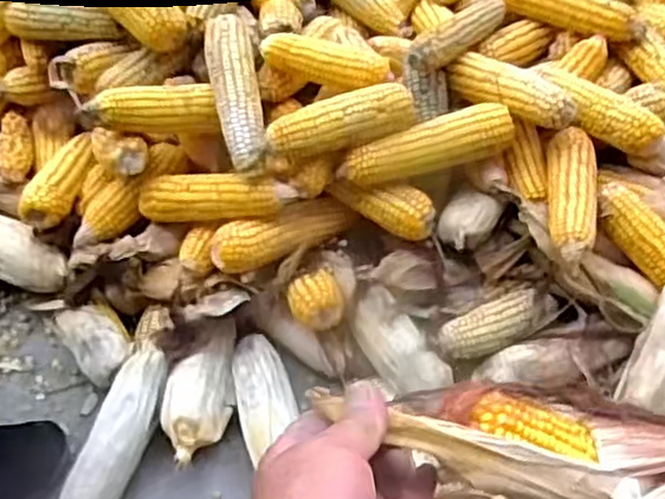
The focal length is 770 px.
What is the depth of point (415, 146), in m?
0.796
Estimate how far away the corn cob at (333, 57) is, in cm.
83.7
